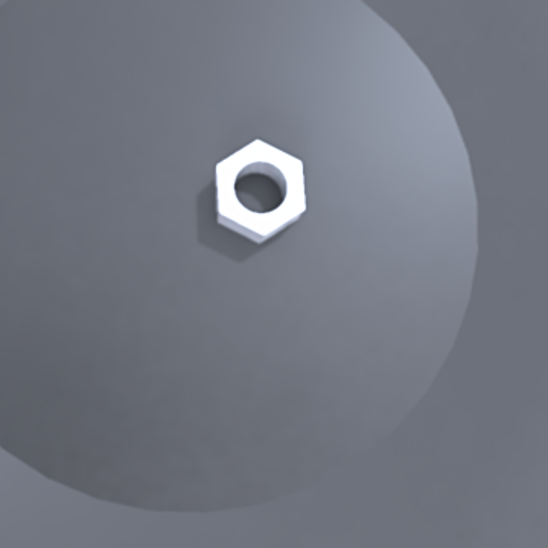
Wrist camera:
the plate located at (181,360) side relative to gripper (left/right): Left.
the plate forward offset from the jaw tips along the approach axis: 8 cm.
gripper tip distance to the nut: 10 cm.
